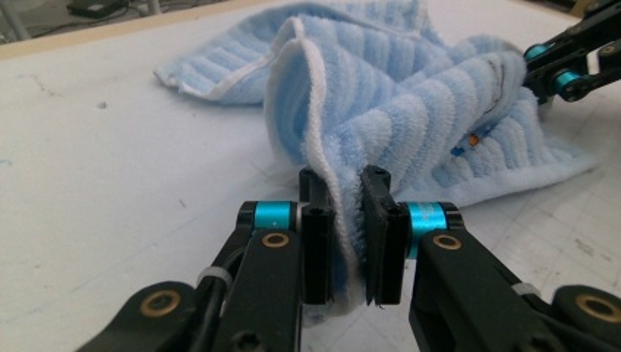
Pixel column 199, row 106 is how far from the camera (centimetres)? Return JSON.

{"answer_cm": 21.0}

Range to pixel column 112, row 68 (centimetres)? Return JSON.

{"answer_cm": 23.3}

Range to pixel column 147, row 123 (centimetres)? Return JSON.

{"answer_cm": 19.4}

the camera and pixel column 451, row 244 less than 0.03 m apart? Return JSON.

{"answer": false}

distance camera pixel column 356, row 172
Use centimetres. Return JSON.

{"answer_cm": 11.0}

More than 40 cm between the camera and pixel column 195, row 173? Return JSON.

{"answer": false}

